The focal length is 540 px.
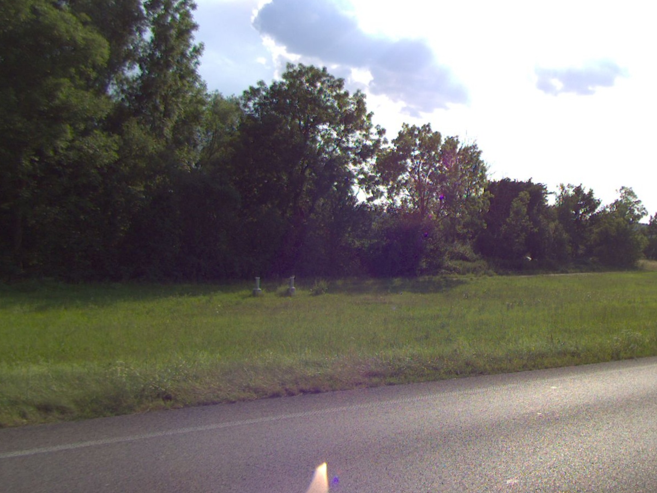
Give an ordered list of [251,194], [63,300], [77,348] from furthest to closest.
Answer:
[251,194], [63,300], [77,348]

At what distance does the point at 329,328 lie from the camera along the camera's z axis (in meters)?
14.8

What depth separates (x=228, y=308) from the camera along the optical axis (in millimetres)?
20596

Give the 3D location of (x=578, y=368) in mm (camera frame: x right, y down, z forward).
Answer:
(3798, 1790, 7664)

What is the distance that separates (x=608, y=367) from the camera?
785cm

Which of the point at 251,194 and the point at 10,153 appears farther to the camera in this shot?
the point at 251,194

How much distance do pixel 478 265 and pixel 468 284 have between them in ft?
62.9

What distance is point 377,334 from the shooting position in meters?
13.8

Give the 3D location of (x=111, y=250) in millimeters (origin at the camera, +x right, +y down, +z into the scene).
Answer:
(-12013, 242, 32438)

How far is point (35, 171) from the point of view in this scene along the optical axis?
105 feet

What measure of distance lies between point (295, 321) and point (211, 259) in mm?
20072

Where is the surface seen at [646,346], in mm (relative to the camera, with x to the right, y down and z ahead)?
(6421, 1924, 9985)

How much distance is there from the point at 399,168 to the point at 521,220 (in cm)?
2557

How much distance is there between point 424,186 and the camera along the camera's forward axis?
44631 millimetres

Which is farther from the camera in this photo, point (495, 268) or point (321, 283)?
point (495, 268)

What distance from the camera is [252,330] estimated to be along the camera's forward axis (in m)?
13.8

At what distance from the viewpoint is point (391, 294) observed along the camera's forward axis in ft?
86.3

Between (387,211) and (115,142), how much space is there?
26.7 m

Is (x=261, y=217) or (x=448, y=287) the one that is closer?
(x=448, y=287)

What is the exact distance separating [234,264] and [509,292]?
17058 mm

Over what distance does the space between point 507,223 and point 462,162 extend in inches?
698

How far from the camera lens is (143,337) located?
13342 millimetres

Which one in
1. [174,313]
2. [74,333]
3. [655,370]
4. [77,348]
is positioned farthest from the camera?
[174,313]
